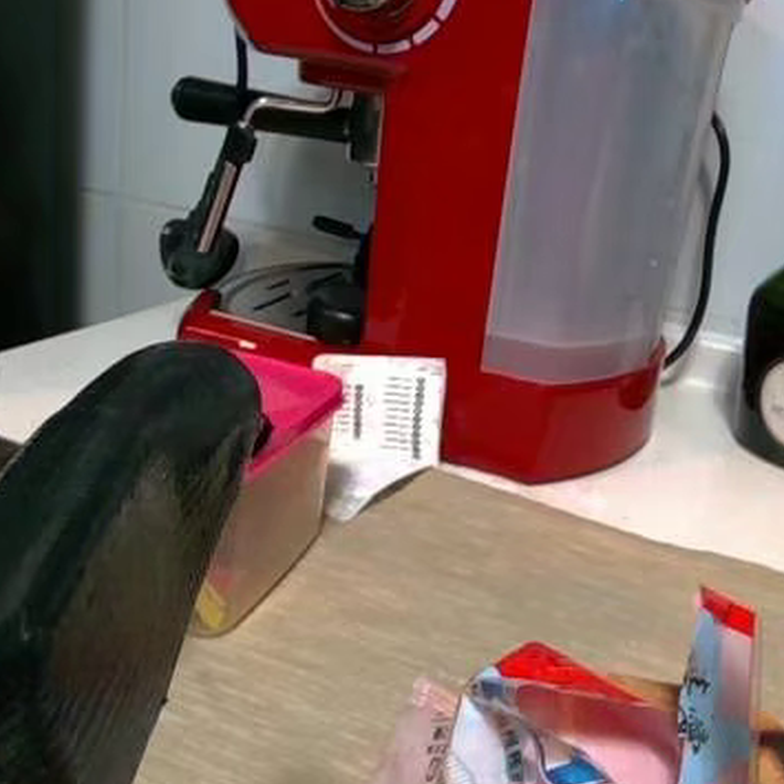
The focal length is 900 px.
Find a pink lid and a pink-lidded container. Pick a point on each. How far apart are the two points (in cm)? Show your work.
Pink lid: at (301, 398), depth ≈ 32.1 cm
Pink-lidded container: at (277, 515), depth ≈ 30.2 cm
Offset across the image ≈ 3.8 cm
Depth offset = 32.1 - 30.2 = 1.9 cm
Total distance = √(offset across the image² + depth offset²) = √(3.8² + 1.9²) = 4.2 cm
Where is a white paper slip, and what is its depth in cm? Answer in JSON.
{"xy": [385, 438], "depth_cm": 43.5}
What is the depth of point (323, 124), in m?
0.515
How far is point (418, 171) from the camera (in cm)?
42.3
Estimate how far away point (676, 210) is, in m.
0.447
